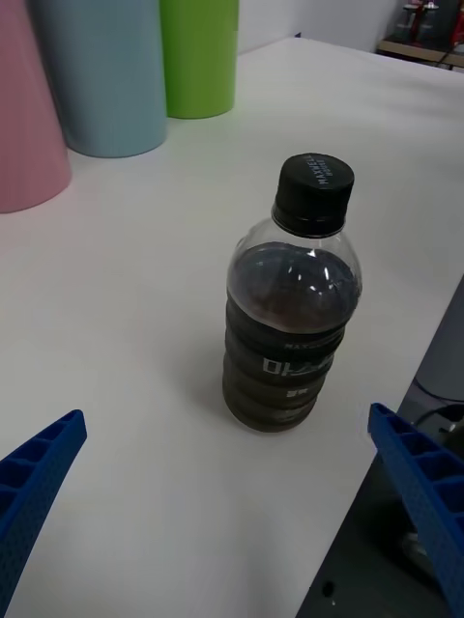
The real-world width of the bottle is close to 6.6 cm.
